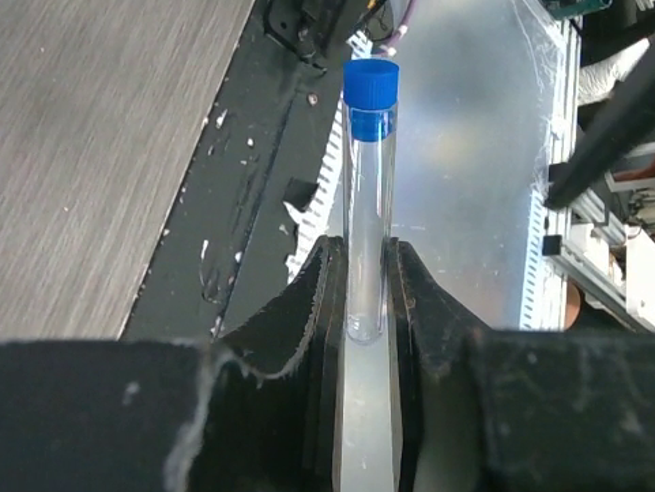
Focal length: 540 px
To grasp the blue cap, the gripper must open about 12 mm.
The z-distance from the camera to the blue cap is 115 mm.
